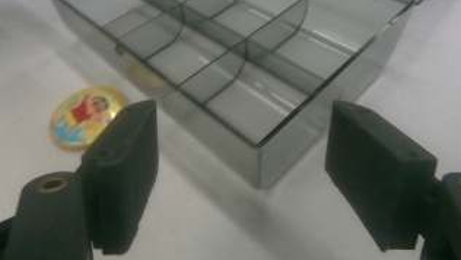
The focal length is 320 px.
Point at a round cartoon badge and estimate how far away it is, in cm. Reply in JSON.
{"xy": [83, 114], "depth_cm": 17.9}
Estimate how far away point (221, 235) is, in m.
0.136
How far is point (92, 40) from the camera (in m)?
0.194
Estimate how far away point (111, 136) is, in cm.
7.2
